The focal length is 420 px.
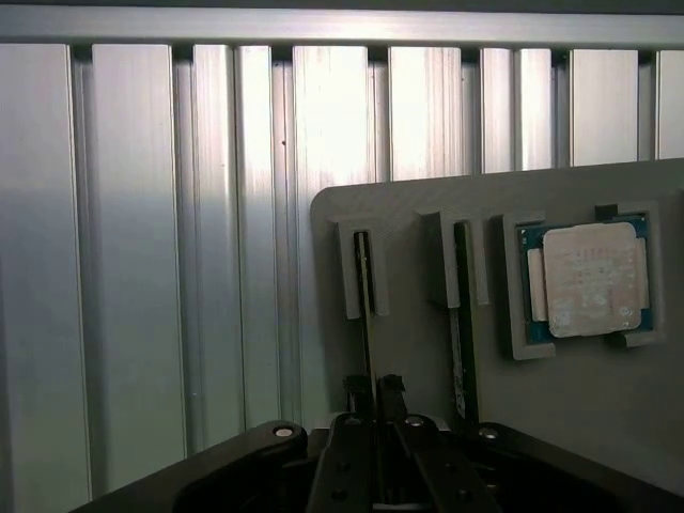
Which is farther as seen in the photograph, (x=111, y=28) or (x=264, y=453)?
(x=111, y=28)

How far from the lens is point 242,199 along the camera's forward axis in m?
0.17

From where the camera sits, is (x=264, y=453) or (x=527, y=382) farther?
(x=527, y=382)

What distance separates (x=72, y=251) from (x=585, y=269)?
0.20 meters

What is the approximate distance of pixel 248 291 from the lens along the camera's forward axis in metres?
0.17

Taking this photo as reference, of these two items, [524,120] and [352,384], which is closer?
[352,384]

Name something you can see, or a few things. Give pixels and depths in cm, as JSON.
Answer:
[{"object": "square processor chip", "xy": [586, 280], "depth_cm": 16.2}, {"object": "grey holder", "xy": [599, 418], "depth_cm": 17.9}, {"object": "ram", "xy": [366, 310], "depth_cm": 14.7}, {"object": "ribbed metal table", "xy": [138, 267], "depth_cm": 17.1}]

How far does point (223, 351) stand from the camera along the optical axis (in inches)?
6.88

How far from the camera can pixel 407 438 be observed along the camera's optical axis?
0.324ft

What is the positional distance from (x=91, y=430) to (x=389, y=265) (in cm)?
14.0

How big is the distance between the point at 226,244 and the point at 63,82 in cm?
9.2

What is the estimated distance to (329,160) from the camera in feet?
0.57

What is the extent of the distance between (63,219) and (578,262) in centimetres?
20.5

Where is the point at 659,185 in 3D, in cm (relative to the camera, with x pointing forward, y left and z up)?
(17.9, -13.7, 3.3)

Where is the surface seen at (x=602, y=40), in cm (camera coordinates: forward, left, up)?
(18.2, -11.4, 9.7)

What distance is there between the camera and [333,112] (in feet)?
0.57

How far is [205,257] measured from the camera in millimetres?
173

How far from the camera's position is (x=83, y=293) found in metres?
0.17
